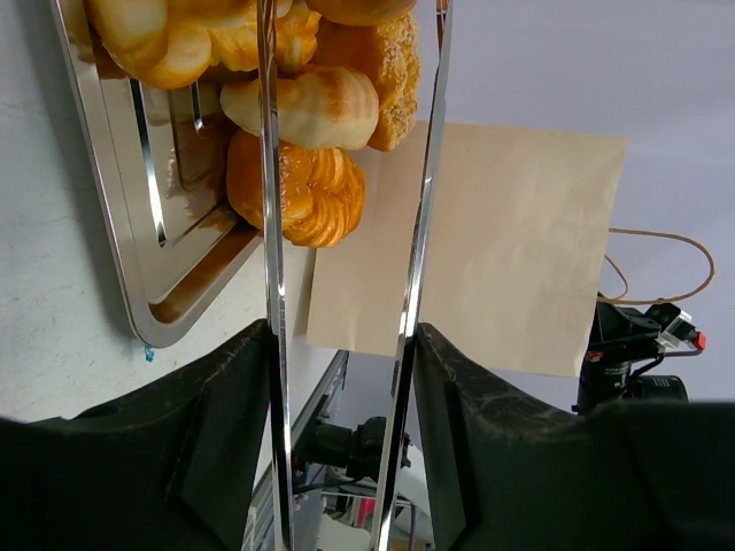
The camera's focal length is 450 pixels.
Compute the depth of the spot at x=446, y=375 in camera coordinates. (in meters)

0.096 m.

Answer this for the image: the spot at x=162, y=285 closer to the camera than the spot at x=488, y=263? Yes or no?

Yes.

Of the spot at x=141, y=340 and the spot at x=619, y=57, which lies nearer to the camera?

The spot at x=141, y=340.

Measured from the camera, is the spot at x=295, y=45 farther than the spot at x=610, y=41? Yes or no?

No.

